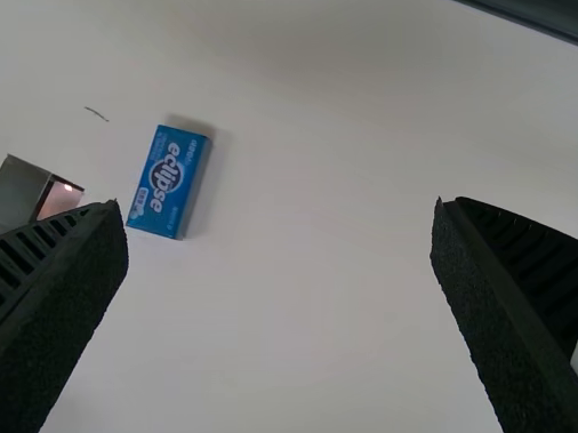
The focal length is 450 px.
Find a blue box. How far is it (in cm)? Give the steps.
Pixel: (177, 155)
Opposite edges: (153, 232), (185, 132)
Span in the image = √((185 - 153)² + (232 - 132)²) = 105 px
Physical span ≈ 7.4 cm
Depth = focal length · physical span / span in the image = 450 · 7.4 / 105 = 31.7 cm
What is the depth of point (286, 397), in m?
0.310
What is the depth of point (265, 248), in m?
0.326
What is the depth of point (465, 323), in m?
0.094
